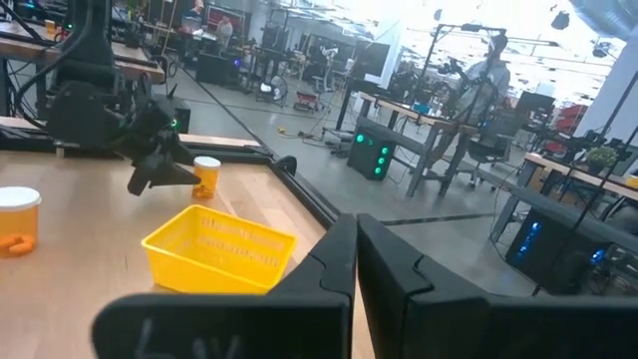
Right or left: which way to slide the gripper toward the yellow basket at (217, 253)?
left

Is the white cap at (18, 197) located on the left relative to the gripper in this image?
yes

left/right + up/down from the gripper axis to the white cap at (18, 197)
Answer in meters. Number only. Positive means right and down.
-0.332, 0.084

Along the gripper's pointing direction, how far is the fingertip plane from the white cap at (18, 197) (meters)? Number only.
0.216

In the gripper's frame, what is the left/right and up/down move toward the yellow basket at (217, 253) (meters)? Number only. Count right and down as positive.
-0.147, 0.195

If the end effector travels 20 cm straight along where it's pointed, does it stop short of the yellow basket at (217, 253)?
yes

